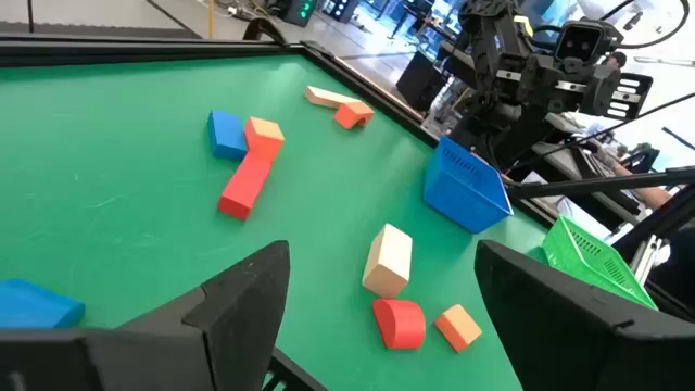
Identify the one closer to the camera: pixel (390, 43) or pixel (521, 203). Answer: Pixel (521, 203)
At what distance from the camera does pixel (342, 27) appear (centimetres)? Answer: 411 cm
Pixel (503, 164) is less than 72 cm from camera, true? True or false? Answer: False
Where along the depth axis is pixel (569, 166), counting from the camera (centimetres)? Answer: 97 cm
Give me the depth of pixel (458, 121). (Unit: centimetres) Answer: 68 cm
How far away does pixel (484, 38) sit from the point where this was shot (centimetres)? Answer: 68 cm
